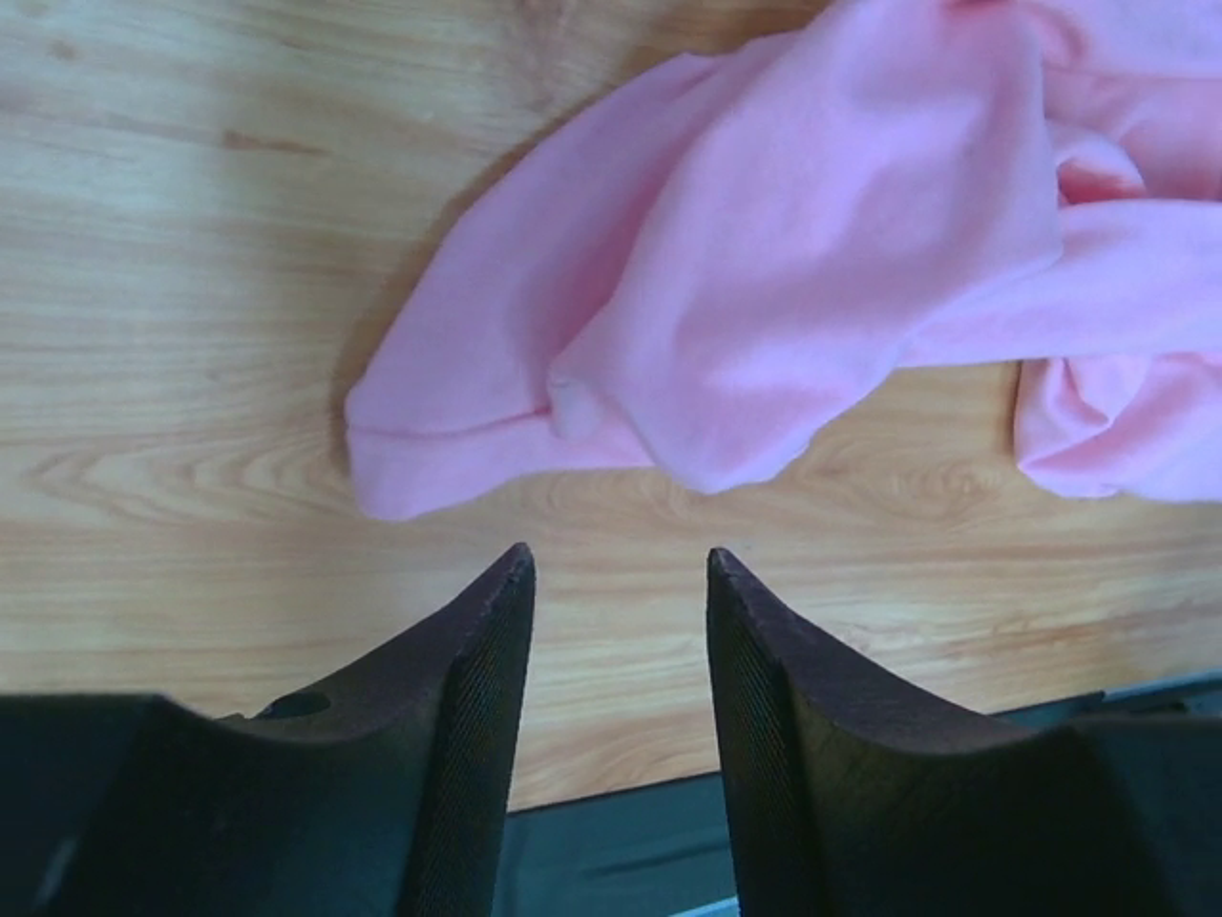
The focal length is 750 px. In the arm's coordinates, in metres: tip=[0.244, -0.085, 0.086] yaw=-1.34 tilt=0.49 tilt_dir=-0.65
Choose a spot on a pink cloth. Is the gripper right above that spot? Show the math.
Pink cloth: pixel (902, 182)
Spot straight below the gripper: (532, 426)
Gap right in the image: about 0.084 m
Gap up in the image: about 0.061 m
Image right, in the arm's axes = (cos(yaw), sin(yaw)) = (cos(-1.34), sin(-1.34)) = (0.229, -0.973)
Image up, in the arm's axes = (-sin(yaw), cos(yaw)) = (0.973, 0.229)
Move = gap right * image right + gap up * image up = 0.084 * (0.229, -0.973) + 0.061 * (0.973, 0.229) = (0.079, -0.068) m
New position = tip + move = (0.244, -0.085) + (0.079, -0.068) = (0.323, -0.153) m
Distance to move = sqrt(0.079^2 + (-0.068)^2) = 0.104 m
Lined up (within 0.02 m)? 0.104 >= 0.02, so no
